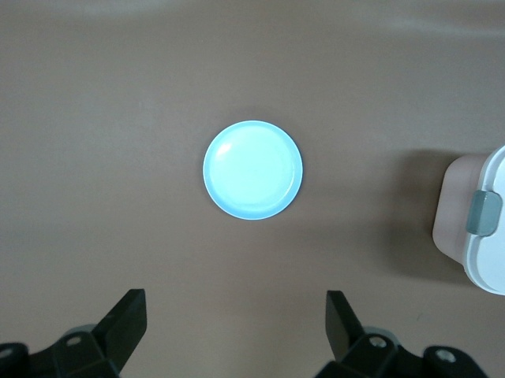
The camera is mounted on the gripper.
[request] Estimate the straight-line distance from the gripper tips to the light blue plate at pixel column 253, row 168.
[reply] About 436 mm
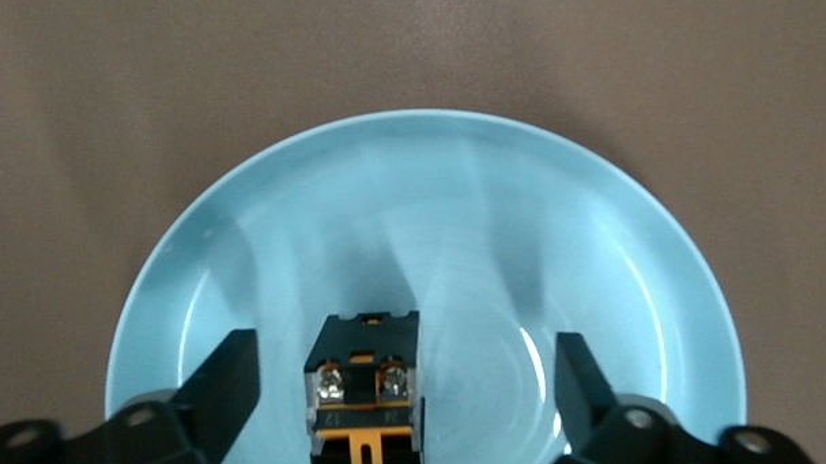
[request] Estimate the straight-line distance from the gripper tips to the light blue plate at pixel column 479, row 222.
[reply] About 50 mm
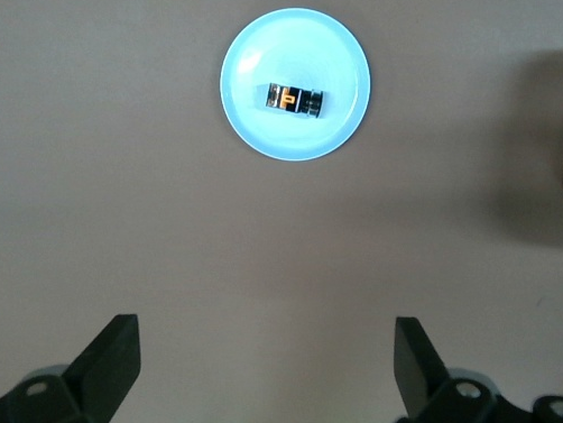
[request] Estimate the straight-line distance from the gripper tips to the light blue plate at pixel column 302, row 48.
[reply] About 440 mm
